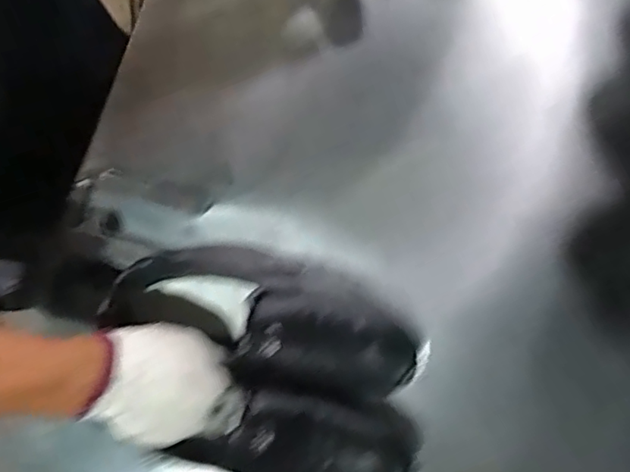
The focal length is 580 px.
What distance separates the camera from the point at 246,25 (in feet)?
2.157

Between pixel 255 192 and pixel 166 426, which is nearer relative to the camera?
pixel 166 426

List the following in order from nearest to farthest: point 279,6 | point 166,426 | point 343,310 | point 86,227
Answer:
point 166,426, point 343,310, point 86,227, point 279,6

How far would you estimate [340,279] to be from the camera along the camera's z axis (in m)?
0.564

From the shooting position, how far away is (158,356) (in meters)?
0.447

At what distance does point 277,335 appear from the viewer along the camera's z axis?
1.556 feet

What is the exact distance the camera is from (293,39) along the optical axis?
0.646m

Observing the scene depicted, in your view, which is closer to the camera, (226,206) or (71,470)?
(71,470)

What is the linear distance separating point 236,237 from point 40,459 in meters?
0.284

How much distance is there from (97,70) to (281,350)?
0.364 meters

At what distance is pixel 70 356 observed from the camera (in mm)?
411

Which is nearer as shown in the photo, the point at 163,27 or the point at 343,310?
the point at 343,310

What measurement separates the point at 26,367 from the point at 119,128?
34.5 cm

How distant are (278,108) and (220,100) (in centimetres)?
7.0

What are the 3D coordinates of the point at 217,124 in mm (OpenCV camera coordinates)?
(-112, -128, 666)

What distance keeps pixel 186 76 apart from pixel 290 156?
0.156 metres

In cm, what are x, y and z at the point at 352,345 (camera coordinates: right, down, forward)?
(3.2, 9.4, 50.2)

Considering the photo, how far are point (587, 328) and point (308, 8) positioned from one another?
0.432 metres

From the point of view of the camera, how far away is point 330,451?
1.680ft

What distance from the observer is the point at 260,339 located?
47.3cm

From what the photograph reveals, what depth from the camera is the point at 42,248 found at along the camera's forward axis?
545 mm

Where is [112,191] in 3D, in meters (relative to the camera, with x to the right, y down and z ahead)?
(-0.201, -0.044, 0.576)

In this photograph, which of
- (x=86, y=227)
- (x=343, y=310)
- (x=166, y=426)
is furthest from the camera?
(x=86, y=227)
